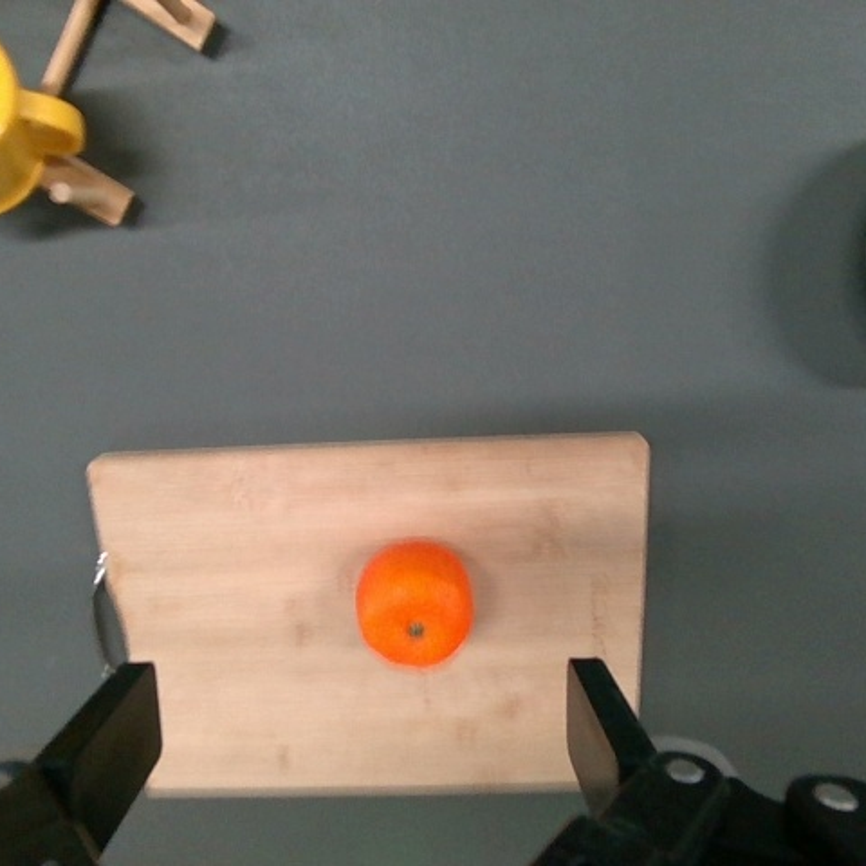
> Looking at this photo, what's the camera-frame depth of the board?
around 42.7 cm
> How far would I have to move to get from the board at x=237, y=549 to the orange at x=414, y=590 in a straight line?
around 12.1 cm
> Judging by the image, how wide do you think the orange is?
around 6.3 cm
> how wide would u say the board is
around 32.6 cm
